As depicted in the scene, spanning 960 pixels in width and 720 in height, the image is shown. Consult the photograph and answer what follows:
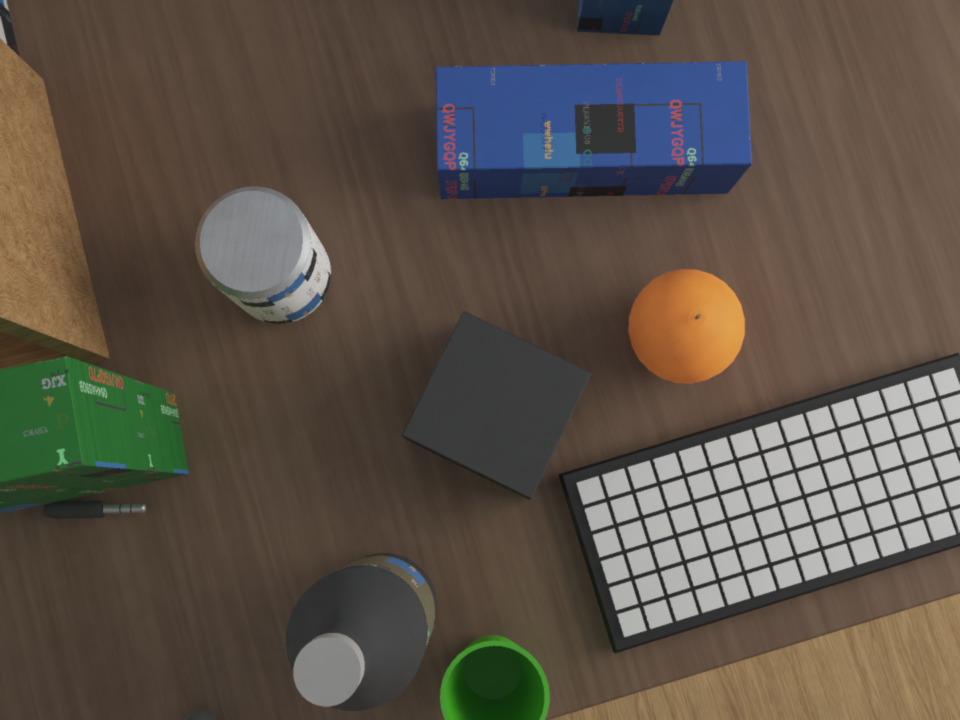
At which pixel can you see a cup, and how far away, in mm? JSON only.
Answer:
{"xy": [494, 683], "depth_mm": 788}

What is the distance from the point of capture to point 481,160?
0.76 metres

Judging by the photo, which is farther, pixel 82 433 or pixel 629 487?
pixel 629 487

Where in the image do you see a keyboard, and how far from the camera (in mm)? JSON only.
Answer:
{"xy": [772, 504], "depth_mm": 794}

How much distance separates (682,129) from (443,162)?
0.537 ft

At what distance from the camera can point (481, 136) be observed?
0.76m

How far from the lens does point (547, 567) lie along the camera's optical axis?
2.632ft

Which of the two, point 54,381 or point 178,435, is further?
point 178,435

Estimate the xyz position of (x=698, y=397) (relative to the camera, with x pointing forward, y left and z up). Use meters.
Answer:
(0.817, -0.159, -0.027)

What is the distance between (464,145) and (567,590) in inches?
12.59

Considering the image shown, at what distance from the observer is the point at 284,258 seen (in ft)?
2.35

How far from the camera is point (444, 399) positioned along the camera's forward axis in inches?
29.62

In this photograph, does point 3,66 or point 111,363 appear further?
point 111,363

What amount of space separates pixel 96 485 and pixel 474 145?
338 millimetres

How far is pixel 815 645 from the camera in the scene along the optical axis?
4.638 feet

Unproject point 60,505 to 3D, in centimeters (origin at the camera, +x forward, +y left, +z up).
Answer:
(79.6, 29.7, -10.3)

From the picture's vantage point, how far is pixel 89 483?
713 mm

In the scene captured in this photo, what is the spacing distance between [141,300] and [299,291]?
5.87 inches

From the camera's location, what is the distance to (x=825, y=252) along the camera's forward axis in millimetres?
831
